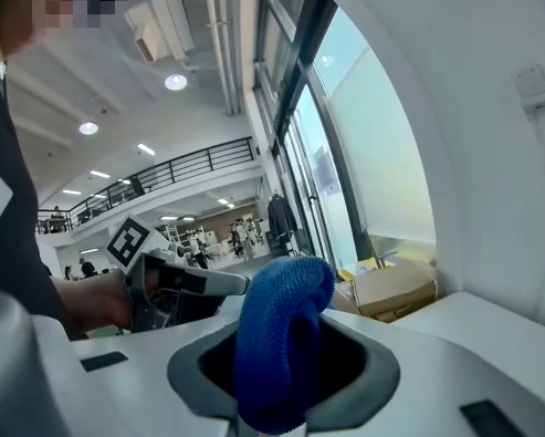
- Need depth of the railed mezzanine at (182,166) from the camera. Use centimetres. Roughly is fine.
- 482 centimetres.
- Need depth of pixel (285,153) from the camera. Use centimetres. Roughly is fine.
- 301 centimetres.
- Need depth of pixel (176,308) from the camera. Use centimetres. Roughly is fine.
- 18 centimetres.
